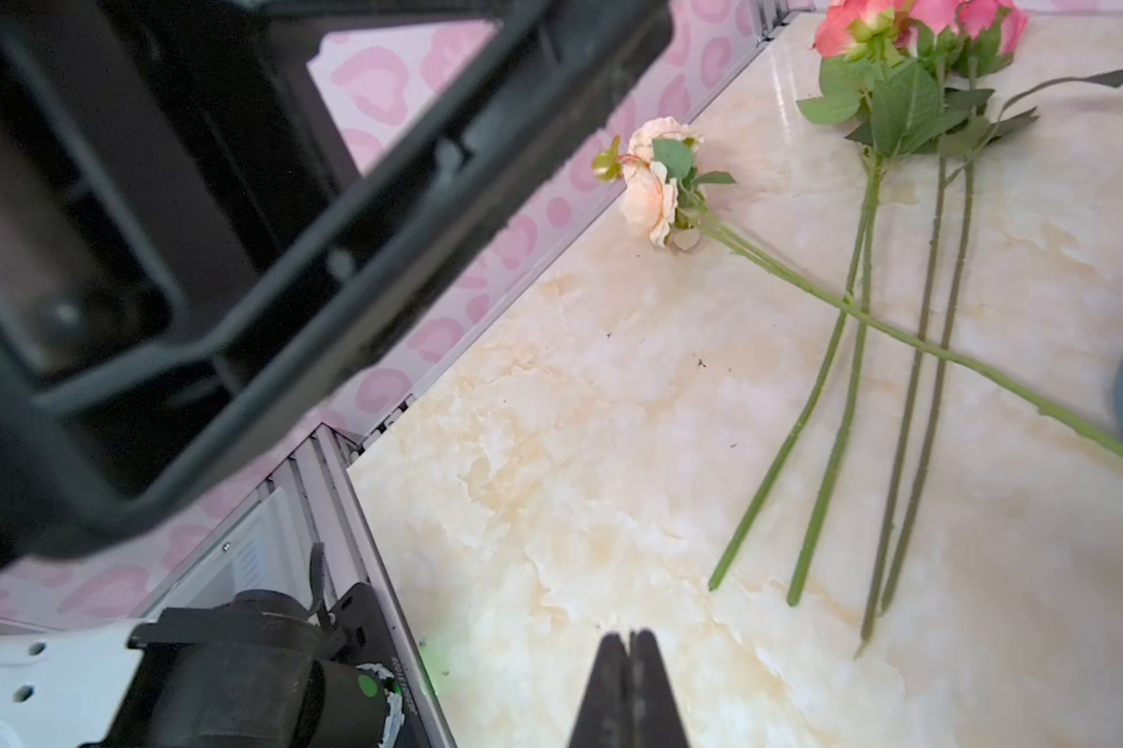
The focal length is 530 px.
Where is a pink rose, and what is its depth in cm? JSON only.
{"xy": [981, 11], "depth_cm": 42.3}
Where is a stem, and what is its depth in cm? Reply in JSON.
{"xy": [715, 229], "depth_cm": 48.1}
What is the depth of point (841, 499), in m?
0.308
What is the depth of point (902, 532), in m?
0.284
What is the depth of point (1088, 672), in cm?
22.7
